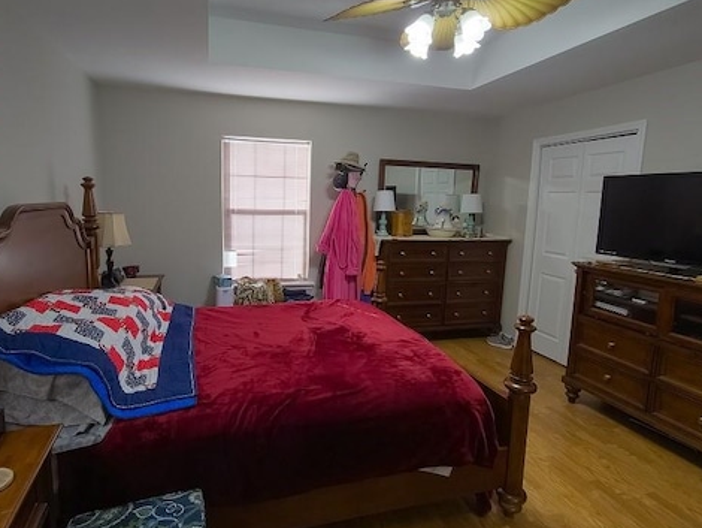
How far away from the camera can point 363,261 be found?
3.93m

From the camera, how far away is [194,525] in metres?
1.17

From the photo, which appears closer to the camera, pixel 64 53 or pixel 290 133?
pixel 64 53

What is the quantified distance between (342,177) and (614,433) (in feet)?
9.03

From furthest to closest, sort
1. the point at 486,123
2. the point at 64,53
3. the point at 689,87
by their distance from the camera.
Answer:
the point at 486,123 > the point at 689,87 > the point at 64,53

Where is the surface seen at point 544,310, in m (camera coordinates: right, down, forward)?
(1.74, 0.41, 3.97)

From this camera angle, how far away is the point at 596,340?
9.64 feet

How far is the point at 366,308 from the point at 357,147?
1.96m

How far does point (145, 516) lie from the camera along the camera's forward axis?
3.87ft

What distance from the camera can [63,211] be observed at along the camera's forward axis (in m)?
2.05

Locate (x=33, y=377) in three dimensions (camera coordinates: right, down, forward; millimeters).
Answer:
(-1015, 361, 1236)

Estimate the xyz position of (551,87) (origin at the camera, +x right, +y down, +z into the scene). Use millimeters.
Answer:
(1559, -1396, 3363)

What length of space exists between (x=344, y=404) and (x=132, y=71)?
2.76 meters

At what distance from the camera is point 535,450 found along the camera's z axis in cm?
250

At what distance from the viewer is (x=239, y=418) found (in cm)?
144

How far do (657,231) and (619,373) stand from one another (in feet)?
3.03

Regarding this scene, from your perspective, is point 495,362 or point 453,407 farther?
point 495,362

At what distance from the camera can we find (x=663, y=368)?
2566mm

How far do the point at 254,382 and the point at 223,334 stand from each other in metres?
0.62

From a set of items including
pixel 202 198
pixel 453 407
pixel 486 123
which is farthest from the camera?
pixel 486 123

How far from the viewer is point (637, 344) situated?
8.82 ft

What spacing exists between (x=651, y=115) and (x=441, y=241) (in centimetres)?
177

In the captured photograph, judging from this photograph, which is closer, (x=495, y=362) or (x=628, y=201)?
(x=628, y=201)
